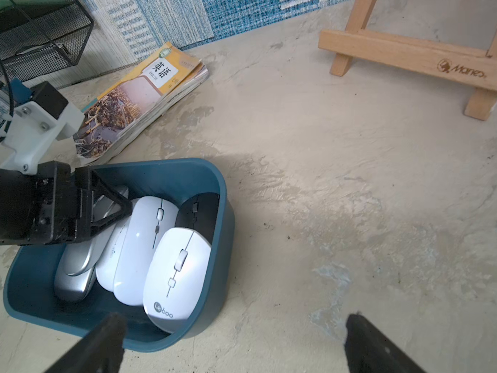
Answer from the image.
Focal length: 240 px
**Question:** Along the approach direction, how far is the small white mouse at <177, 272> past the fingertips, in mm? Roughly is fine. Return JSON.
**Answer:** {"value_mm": 95}

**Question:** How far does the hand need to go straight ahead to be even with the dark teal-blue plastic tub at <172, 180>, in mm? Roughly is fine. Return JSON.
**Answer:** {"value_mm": 201}

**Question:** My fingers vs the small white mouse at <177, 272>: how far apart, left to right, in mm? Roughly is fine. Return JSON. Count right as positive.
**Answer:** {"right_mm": -50}

